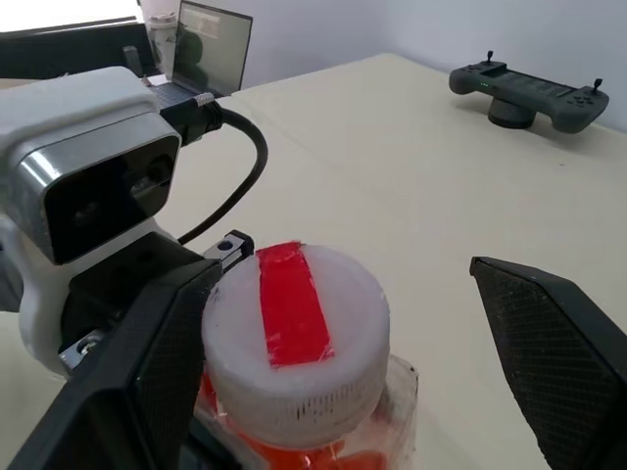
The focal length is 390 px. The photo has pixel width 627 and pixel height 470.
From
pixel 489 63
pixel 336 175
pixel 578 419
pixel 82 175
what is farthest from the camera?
pixel 489 63

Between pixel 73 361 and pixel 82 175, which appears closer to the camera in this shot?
pixel 82 175

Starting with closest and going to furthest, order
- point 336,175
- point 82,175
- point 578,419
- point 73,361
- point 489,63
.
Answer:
point 578,419
point 82,175
point 73,361
point 336,175
point 489,63

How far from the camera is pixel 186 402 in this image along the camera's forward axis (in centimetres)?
7.4

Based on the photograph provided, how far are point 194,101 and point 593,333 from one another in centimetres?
13.7

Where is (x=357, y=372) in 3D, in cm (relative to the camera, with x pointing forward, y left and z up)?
(7.6, -0.9, -2.7)

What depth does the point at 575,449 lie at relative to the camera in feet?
0.208

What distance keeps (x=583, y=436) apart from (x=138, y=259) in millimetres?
137

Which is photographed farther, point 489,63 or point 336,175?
point 489,63

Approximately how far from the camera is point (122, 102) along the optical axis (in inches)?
4.34

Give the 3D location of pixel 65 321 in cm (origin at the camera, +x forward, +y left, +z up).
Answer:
(14.1, 9.0, -3.2)

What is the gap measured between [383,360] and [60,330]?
12.4 centimetres

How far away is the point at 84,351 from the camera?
129 millimetres

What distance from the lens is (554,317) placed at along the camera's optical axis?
6.9 cm

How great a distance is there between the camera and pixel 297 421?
0.075m

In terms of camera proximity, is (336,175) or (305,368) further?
(336,175)

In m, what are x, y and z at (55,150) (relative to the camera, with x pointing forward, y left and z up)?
(0.096, 0.064, 0.021)

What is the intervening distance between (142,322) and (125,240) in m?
0.087

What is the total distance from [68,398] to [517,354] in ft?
0.270

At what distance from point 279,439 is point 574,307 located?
0.201 feet

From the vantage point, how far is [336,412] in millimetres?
76

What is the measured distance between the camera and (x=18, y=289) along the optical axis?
14.6 cm

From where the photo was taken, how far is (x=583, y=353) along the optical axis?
0.062 m
